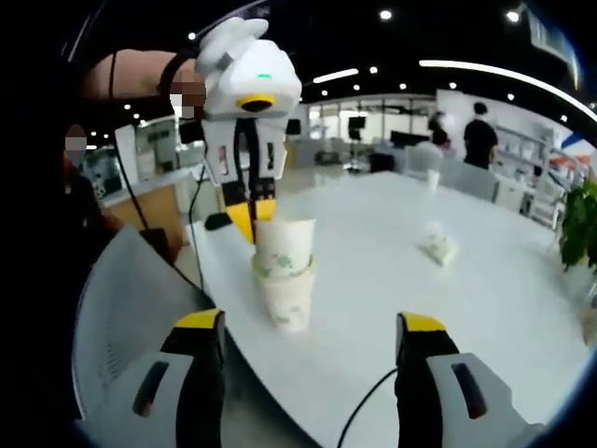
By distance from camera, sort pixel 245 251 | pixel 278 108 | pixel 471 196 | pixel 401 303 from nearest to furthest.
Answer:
1. pixel 278 108
2. pixel 401 303
3. pixel 245 251
4. pixel 471 196

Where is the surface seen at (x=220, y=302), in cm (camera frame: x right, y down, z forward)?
(-14.5, 12.4, 28.4)

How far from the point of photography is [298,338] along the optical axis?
0.757 ft

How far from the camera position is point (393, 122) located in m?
4.650

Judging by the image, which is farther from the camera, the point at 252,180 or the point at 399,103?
the point at 399,103

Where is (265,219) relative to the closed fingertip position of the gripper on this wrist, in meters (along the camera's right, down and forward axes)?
(-0.053, -0.062, 0.059)

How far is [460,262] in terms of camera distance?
34.0cm

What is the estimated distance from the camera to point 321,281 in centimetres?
33.2

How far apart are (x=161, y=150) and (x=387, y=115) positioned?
644.3cm

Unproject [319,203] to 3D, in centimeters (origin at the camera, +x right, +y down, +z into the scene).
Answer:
(3.6, -8.3, 68.2)

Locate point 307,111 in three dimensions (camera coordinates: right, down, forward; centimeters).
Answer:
(-4.7, -337.1, 508.1)

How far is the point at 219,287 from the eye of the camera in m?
0.318

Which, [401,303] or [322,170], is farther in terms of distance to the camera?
[322,170]

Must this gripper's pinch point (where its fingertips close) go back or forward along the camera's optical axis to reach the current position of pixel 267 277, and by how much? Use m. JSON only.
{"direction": "forward", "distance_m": 0.066}

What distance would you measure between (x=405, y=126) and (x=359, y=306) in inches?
224.47

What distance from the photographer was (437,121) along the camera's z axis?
2.128m

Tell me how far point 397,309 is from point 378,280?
73 millimetres

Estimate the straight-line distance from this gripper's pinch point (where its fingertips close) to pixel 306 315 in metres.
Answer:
0.120

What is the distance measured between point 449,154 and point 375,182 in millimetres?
2224

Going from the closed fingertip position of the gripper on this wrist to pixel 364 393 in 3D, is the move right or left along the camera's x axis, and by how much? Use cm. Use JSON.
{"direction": "right", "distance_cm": 4.9}

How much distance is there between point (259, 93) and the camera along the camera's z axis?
102 millimetres

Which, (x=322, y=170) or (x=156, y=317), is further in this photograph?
(x=322, y=170)

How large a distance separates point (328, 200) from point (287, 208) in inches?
6.32

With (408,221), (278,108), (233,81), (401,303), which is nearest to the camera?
(233,81)

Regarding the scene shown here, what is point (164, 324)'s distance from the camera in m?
0.182

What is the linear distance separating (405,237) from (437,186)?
0.638 metres

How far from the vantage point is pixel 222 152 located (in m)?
0.156
